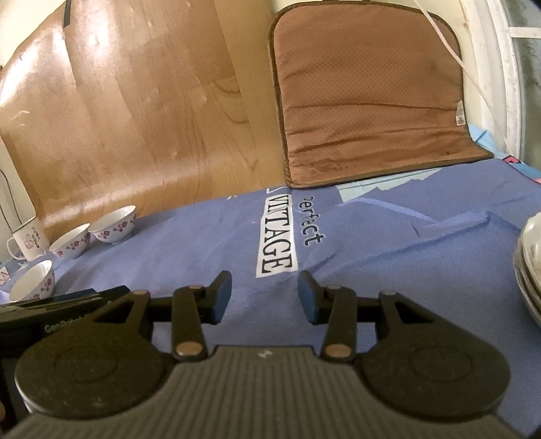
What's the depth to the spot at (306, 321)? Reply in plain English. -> In this image, the depth of the spot at (306, 321) is roughly 14.8 centimetres.
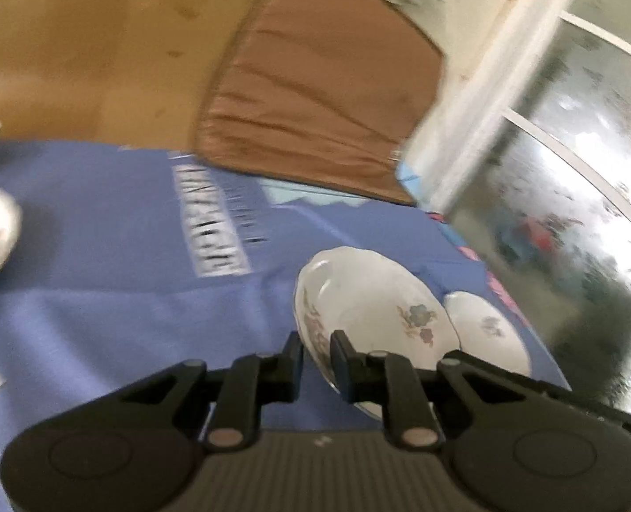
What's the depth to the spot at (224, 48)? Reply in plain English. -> In this image, the depth of the spot at (224, 48) is roughly 33.7 centimetres.
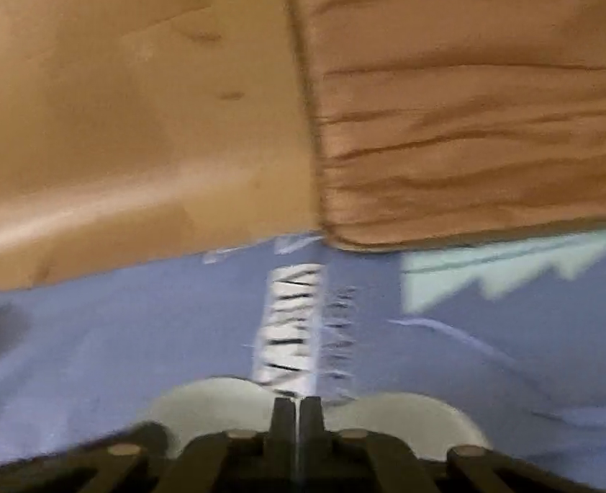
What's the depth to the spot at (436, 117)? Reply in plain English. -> In this image, the depth of the spot at (436, 117) is roughly 39.6 centimetres.
